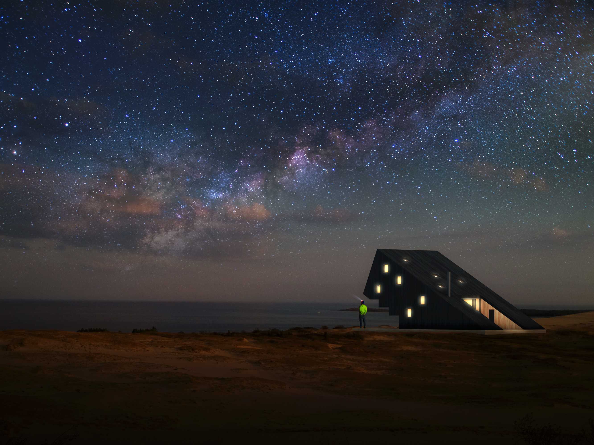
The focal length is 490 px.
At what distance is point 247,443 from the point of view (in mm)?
7505

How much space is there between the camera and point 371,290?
35.8m

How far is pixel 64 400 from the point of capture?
984 cm

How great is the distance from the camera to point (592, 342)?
25.5 meters

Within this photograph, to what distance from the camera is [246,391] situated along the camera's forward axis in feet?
38.1

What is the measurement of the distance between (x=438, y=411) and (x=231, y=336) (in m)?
18.1

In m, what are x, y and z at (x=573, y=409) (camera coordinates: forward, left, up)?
(10.59, -5.82, -3.97)

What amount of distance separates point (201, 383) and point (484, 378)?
8533 mm

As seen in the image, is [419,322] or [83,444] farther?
[419,322]

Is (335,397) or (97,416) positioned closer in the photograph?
(97,416)

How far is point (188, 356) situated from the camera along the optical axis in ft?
59.2

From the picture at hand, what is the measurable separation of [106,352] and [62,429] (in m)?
10.6

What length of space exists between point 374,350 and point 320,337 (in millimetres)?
5870

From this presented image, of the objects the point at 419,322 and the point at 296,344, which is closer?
the point at 296,344

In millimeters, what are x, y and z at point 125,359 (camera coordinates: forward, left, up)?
(16230, 5684, -4559)

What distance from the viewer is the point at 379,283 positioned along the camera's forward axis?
35363 mm

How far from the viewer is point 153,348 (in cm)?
1957

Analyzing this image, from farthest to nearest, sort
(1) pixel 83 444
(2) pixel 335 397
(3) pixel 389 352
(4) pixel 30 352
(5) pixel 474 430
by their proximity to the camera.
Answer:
(3) pixel 389 352 > (4) pixel 30 352 > (2) pixel 335 397 > (5) pixel 474 430 > (1) pixel 83 444

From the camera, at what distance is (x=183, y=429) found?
8.35 metres

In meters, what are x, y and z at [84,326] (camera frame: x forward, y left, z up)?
(69.22, 30.07, -14.81)

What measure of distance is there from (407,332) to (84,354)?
65.1 feet

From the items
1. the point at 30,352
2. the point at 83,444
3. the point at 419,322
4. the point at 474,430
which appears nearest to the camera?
the point at 83,444

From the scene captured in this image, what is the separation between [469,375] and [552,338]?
16047mm
